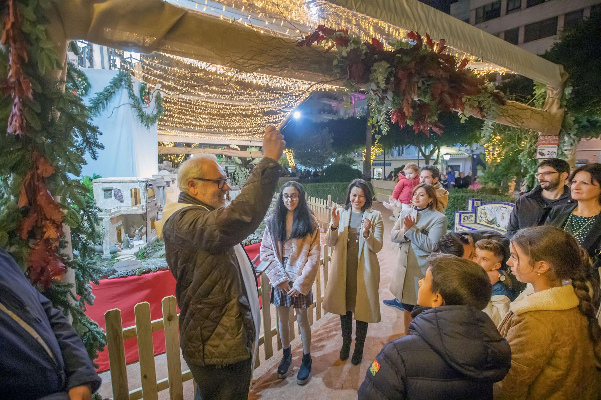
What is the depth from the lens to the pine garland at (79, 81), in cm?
176.9
